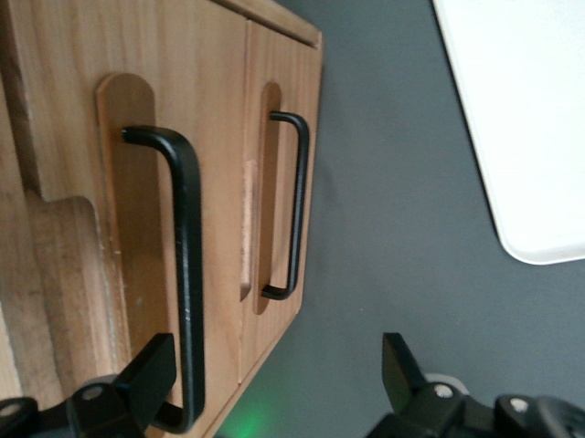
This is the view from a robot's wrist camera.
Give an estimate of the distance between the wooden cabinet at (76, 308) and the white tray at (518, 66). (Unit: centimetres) ~39 centimeters
